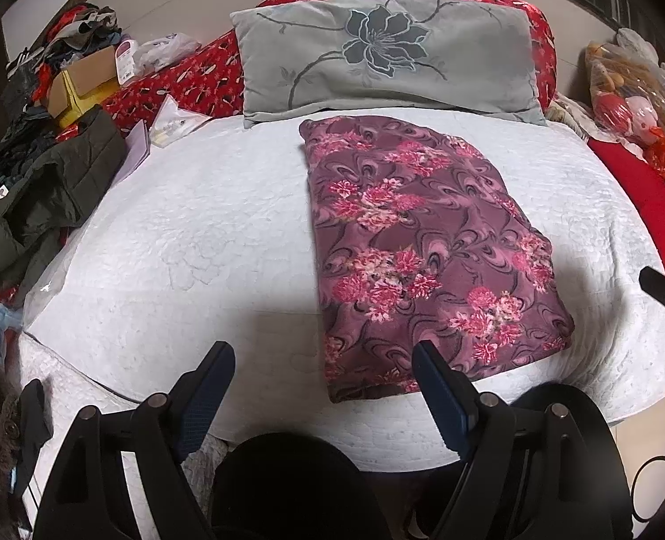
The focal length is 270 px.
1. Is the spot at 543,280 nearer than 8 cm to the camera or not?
Nope
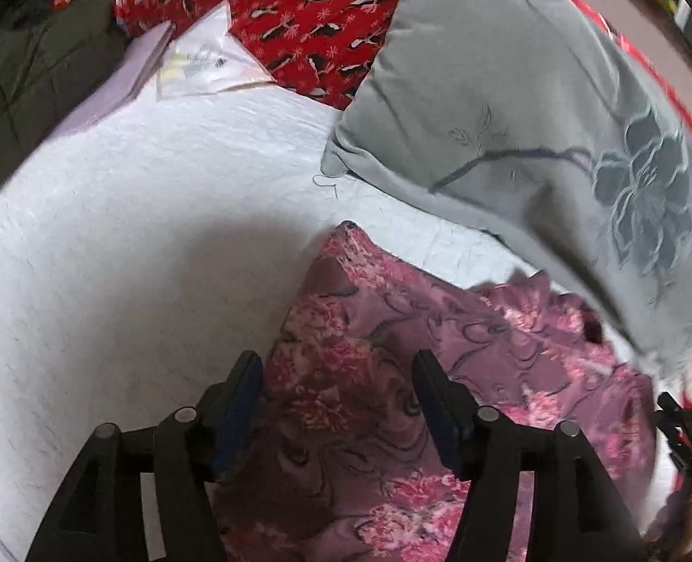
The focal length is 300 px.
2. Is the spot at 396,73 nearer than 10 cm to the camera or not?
Nope
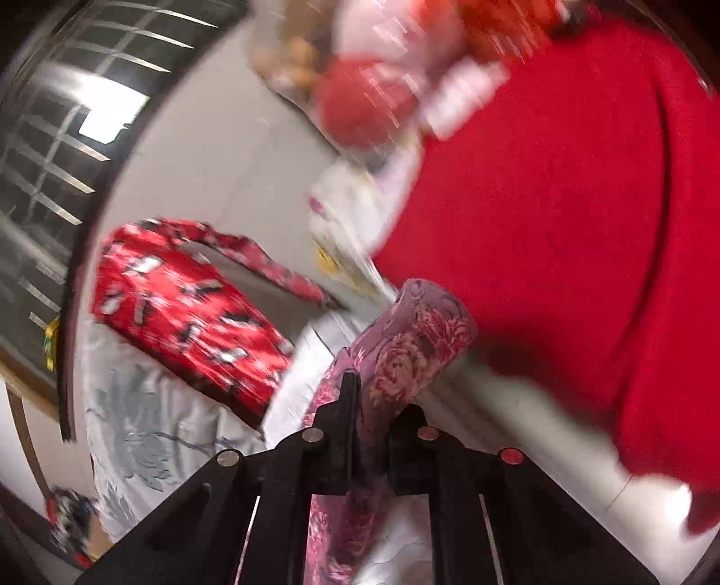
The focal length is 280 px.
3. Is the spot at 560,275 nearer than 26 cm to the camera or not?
Yep
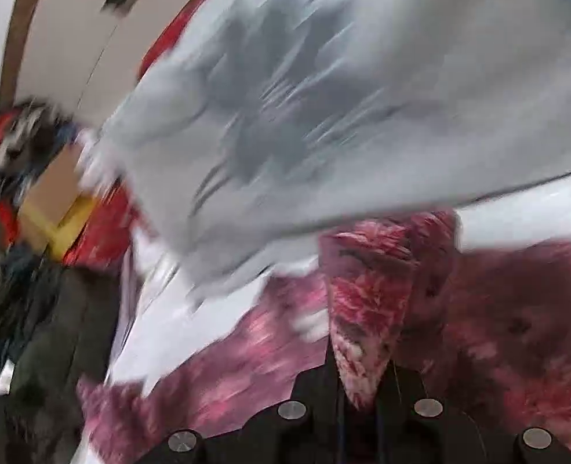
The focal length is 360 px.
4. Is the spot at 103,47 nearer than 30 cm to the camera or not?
Nope
